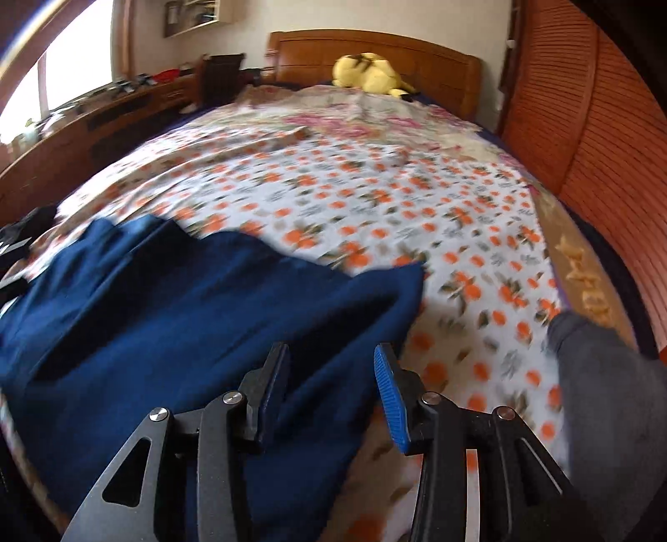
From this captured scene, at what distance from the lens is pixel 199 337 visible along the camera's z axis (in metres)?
0.161

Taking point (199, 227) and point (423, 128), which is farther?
point (423, 128)

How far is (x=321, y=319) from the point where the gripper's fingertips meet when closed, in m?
0.044

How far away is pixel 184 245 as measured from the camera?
0.217m

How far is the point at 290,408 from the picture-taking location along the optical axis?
13.3cm

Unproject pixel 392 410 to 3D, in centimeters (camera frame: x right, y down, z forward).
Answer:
(2.0, 4.3, 7.9)

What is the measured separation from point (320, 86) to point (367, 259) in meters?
1.358

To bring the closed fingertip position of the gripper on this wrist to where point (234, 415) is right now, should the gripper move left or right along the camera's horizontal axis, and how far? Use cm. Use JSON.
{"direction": "left", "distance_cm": 3.1}

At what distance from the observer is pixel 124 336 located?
0.153 metres

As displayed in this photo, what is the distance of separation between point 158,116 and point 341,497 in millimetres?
1824

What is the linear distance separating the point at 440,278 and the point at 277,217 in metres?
0.216

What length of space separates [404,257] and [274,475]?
0.823ft

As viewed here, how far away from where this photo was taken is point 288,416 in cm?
13.0

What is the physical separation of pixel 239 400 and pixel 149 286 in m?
0.178

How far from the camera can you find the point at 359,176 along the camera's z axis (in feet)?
1.406

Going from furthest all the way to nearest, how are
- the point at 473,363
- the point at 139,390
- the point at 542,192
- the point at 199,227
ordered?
the point at 542,192
the point at 199,227
the point at 473,363
the point at 139,390

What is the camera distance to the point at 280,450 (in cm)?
11.9

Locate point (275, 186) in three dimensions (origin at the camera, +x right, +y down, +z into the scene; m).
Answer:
(-0.094, -0.158, 0.387)

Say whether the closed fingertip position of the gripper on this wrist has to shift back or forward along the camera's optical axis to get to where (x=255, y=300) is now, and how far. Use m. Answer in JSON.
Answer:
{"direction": "forward", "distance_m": 0.065}

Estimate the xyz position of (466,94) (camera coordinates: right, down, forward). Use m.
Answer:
(0.855, -1.224, 1.151)

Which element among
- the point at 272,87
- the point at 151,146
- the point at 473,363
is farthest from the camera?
the point at 272,87

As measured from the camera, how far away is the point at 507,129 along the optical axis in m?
0.950

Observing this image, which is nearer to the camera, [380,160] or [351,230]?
[351,230]

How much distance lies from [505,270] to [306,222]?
0.889ft

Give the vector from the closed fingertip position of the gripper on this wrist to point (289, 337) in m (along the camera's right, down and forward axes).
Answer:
(-0.030, -0.003, 0.031)

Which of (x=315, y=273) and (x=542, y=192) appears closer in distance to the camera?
(x=315, y=273)

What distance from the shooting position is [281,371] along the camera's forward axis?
0.313ft
